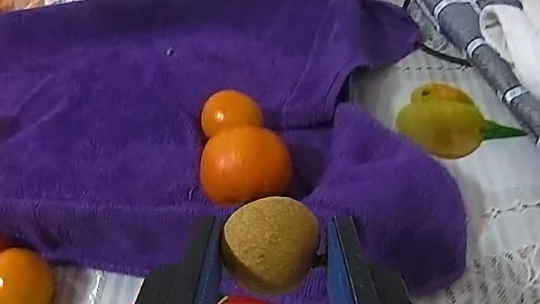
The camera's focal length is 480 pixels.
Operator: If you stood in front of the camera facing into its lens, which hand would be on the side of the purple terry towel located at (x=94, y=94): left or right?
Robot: right
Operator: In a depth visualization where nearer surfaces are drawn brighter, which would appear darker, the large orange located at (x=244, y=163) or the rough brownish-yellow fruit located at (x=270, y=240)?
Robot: the large orange
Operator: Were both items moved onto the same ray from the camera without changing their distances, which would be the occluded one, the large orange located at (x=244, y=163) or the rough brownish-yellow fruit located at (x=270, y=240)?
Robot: the large orange
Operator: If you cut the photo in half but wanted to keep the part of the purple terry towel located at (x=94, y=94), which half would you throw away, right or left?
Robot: right
